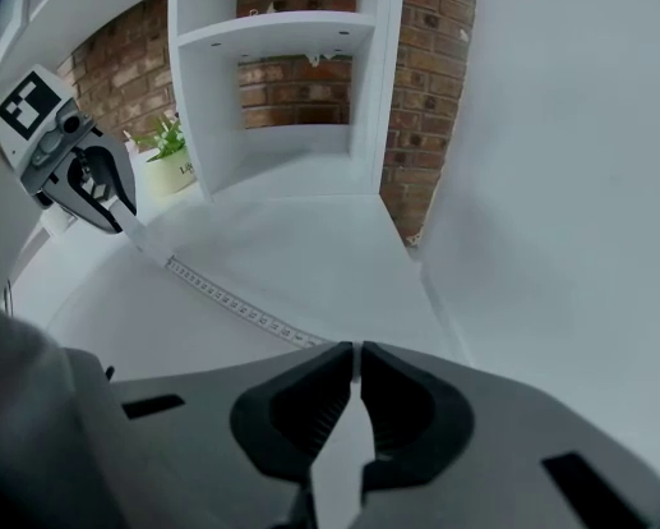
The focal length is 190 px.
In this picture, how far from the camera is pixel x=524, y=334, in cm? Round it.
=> 27cm.
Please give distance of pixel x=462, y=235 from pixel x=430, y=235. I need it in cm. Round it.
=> Approximately 19cm.
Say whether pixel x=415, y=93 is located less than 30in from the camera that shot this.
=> yes
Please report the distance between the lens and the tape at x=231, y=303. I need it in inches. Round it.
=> The tape at x=231, y=303 sits about 7in away.
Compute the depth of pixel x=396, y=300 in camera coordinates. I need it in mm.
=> Roughly 171mm from the viewpoint.
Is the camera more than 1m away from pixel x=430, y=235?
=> no
